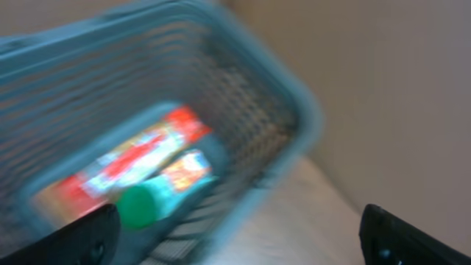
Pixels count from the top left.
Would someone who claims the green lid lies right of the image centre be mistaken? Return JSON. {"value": "yes"}
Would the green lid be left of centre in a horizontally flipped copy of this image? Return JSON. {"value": "no"}
